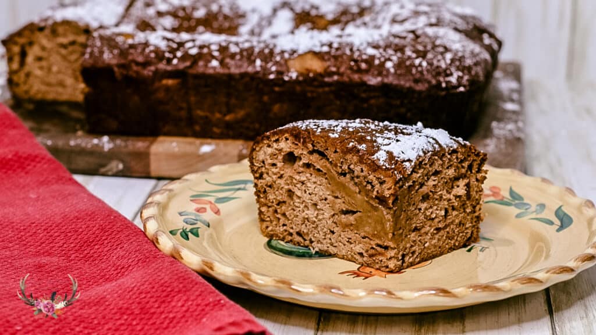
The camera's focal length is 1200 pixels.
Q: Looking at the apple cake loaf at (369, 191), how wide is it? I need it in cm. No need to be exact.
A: Probably around 6 cm.
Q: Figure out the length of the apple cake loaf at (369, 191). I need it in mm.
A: It's 100 mm long.
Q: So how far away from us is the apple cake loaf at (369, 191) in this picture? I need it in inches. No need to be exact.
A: The apple cake loaf at (369, 191) sits about 20 in away.
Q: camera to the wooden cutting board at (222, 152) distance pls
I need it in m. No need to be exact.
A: 0.69 m, roughly.
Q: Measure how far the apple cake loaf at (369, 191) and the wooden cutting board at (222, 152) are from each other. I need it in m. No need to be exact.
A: roughly 0.20 m
